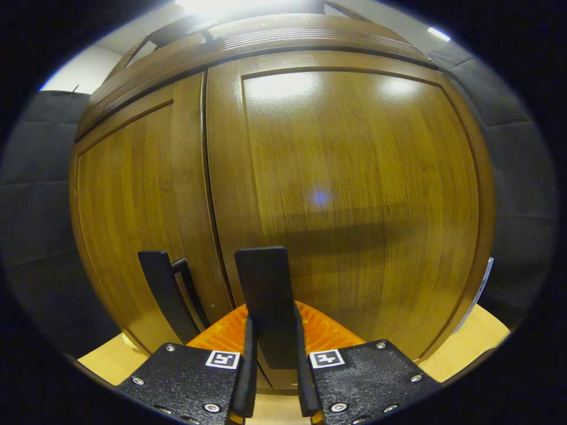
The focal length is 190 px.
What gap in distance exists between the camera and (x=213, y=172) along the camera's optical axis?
134mm

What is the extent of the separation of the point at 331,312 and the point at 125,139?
0.287 m

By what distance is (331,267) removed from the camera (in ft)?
0.452

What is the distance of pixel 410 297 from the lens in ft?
0.450

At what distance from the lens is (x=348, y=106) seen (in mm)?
122

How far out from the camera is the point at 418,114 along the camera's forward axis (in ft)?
0.382

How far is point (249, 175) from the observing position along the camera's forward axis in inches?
5.22

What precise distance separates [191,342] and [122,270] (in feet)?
0.537

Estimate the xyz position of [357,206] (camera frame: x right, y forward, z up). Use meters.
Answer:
(0.054, 0.131, 0.005)

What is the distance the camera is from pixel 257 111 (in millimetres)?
126

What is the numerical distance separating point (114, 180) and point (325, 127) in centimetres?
21.9

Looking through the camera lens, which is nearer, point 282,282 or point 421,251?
point 282,282

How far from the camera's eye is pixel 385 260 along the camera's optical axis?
0.135 m

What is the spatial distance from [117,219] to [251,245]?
15.7cm

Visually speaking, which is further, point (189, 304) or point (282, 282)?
point (189, 304)

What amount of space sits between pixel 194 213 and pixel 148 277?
0.245 ft

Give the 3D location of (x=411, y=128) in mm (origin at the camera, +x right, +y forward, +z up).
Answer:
(110, 120, 81)

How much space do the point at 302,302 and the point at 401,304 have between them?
102mm

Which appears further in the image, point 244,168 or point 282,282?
point 244,168

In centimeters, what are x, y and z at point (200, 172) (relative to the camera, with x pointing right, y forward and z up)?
(-6.4, 13.4, 3.6)

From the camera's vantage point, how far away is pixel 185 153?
0.438 feet
